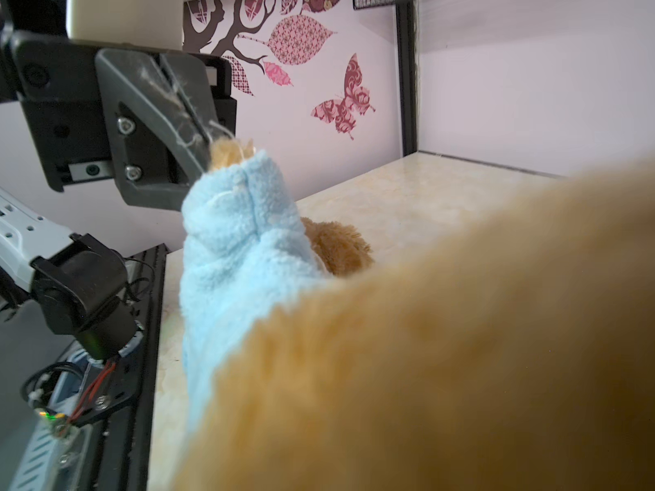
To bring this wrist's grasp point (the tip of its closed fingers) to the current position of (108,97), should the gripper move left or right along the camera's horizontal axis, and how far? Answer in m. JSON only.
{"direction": "left", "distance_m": 0.081}

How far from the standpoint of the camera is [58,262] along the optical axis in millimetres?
278

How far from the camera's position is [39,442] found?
0.27 meters

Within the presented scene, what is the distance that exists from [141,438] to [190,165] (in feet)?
0.99

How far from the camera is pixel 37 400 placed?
29.9 cm

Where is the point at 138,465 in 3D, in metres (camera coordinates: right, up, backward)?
(-0.177, -0.192, -0.246)

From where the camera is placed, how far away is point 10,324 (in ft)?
1.49

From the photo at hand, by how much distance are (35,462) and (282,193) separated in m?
0.39

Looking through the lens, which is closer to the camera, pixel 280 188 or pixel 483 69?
pixel 280 188

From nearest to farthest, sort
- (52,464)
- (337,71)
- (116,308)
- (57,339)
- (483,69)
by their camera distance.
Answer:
(52,464) < (116,308) < (57,339) < (483,69) < (337,71)

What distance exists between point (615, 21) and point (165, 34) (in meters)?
0.63

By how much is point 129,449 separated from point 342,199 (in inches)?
20.69

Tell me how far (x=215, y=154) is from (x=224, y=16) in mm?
617

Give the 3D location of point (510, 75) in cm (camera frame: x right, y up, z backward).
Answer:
(35.6, 31.7, -57.8)

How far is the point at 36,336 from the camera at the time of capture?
1.358ft

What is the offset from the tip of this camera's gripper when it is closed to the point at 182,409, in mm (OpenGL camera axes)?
(-142, -117, -188)

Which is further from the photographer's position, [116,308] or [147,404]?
[116,308]

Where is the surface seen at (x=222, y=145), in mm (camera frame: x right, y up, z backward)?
(-40, 36, -99)

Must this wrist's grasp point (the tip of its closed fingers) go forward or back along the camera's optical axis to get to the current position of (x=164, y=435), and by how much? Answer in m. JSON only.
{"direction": "forward", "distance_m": 0.169}

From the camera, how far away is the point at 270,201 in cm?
9.1

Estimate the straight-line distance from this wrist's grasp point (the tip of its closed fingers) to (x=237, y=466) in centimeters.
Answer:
4.0

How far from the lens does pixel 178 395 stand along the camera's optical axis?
0.977ft

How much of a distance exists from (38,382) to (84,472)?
0.17 m

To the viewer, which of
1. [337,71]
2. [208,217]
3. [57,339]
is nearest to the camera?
[208,217]

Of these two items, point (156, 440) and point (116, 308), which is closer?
point (156, 440)

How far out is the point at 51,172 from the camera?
11.7cm

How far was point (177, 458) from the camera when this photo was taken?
9.69 inches
